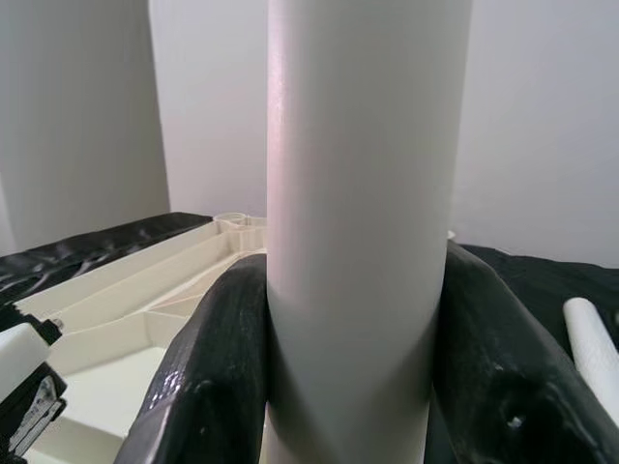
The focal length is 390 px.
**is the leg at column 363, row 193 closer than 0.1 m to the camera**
Yes.

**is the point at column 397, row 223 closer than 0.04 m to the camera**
No.

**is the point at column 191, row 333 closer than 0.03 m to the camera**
No.

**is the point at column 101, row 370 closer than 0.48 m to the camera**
Yes.

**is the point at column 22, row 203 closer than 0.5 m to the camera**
No.

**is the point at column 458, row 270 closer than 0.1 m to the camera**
Yes.

